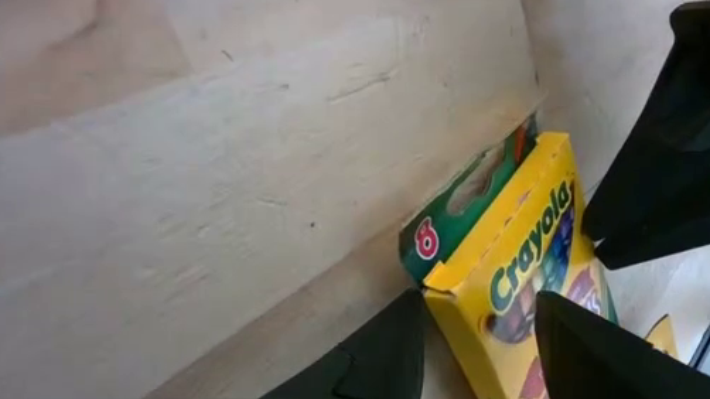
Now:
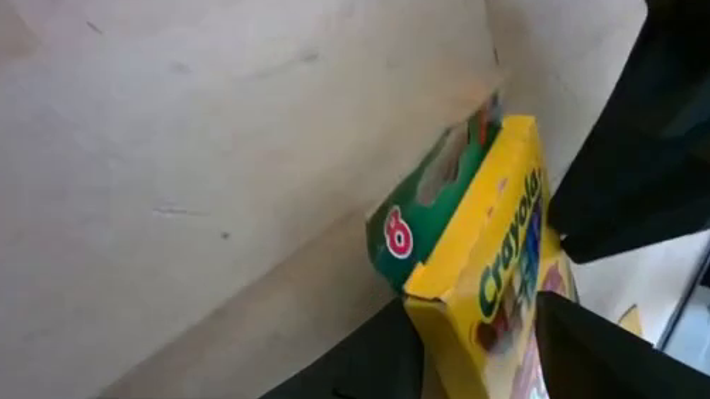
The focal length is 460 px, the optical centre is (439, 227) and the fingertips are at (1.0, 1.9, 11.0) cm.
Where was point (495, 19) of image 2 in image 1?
[536, 46]
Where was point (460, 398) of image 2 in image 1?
[475, 379]
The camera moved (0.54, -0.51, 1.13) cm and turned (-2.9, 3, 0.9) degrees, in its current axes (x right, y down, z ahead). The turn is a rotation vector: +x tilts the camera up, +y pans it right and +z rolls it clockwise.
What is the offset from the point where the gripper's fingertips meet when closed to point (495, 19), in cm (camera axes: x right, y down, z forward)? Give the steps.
Match in image 1: (536, 46)
Lens distortion: small
With the camera's turn undone = (536, 46) rotated by (2.9, -3, -0.9) degrees = (510, 19)
Shift in x = 510 - 495 = 15 px
Pixels from centre = 510 - 439 = 71 px
Depth = (focal length * move right - pixels from centre * move ahead) / shift = (460 * 0.54 - 71 * 1.13) / 15 = (248.4 - 80.23) / 15 = 168.17 / 15 = 11.2 cm
Right of the camera = (x - centre x) * depth / focal length = (495 - 439) * 11.2 / 460 = 1.4 cm
Down from the camera = (y - centre y) * depth / focal length = (19 - 227) * 11.2 / 460 = -5.1 cm
From the fingertips = (right, down, depth) - fingertips = (1.4, -5.1, 11.2) - (1.0, 1.9, 11.0) = (0.4, -7.0, 0.2) cm
Between the fingers? no
